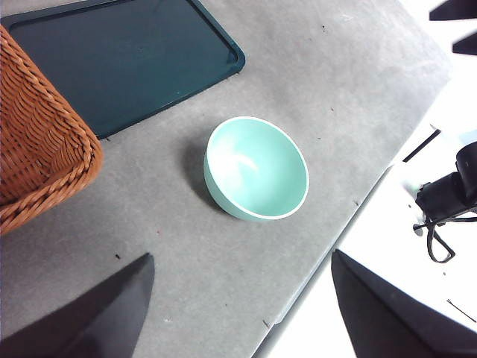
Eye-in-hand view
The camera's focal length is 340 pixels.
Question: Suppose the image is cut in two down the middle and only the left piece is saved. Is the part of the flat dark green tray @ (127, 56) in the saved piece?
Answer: yes

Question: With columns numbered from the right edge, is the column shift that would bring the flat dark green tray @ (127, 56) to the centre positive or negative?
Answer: negative

